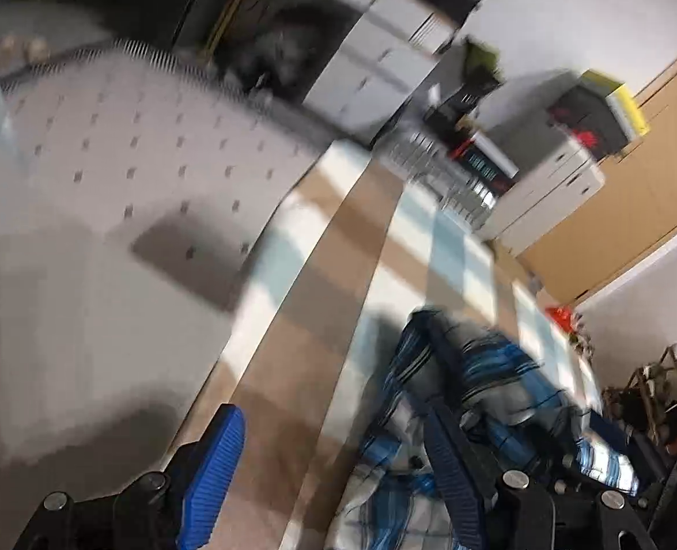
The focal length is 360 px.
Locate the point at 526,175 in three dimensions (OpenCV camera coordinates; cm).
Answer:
(73.7, -41.3, 123.0)

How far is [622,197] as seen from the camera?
1.509m

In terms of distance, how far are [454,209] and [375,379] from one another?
104.5cm

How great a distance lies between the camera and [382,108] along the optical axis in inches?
50.65

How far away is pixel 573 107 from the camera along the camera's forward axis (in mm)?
1157

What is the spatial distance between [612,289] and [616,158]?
88.5cm

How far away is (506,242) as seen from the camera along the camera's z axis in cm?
143.4

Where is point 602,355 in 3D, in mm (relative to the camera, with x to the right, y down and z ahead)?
(1560, 410, 1633)

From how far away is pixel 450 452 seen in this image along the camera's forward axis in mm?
88

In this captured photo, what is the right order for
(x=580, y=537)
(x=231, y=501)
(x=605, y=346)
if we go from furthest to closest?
(x=605, y=346) → (x=231, y=501) → (x=580, y=537)

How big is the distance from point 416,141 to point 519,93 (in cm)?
81.1

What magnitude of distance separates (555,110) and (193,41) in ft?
5.415

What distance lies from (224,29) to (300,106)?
55.3 centimetres

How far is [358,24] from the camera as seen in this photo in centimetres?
109.1

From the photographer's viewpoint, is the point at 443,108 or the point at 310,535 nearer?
the point at 310,535

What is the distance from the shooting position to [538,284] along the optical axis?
6.524ft

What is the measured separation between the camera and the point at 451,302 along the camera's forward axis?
0.406m

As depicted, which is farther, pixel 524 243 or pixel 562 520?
pixel 524 243

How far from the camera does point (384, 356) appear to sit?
298 mm

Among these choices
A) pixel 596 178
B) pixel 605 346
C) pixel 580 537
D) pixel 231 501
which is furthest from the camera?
pixel 605 346

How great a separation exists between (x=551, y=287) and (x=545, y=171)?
1110 millimetres

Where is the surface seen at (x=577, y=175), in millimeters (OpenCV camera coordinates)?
(945, -433, 1150)

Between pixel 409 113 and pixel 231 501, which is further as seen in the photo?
pixel 409 113
